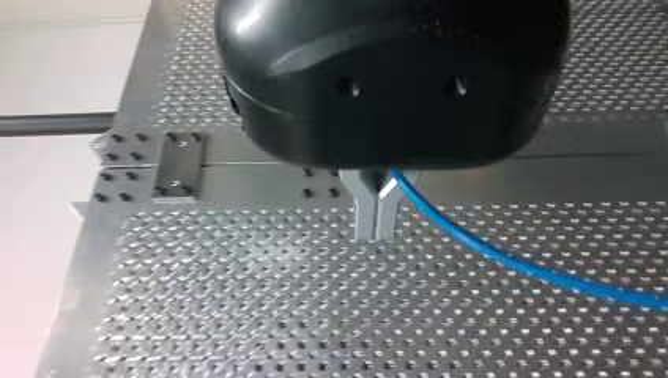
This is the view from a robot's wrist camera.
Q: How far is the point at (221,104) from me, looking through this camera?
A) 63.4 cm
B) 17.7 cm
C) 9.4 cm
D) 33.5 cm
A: A
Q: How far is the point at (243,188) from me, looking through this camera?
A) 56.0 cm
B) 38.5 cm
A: A
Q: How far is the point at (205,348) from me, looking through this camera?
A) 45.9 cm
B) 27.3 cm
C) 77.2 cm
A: A
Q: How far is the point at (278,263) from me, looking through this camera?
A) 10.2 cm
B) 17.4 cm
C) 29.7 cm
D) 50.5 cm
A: D
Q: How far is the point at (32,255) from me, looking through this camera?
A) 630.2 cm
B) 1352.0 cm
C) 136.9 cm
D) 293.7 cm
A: C
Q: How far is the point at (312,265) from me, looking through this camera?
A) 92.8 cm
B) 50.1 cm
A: B
